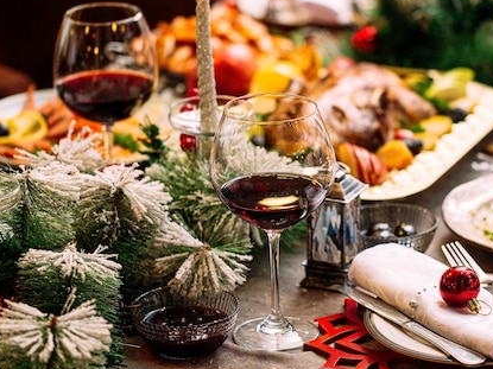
> Depth reading at the wine glass with red wine @ 271,189?
1.38 metres
> I want to know how far the spot at 455,331 is from the wine glass with red wine @ 271,189.
0.19 metres
> Depth reading at the white napkin @ 440,317?
1.39 metres
